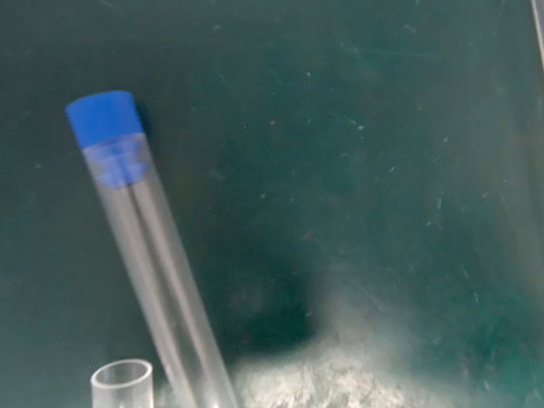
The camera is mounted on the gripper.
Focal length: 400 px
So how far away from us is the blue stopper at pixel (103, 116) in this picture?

The z-distance from the camera to the blue stopper at pixel (103, 116) is 4.1 inches.

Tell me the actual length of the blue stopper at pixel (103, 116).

End to end, the blue stopper at pixel (103, 116) spans about 0.7 inches.

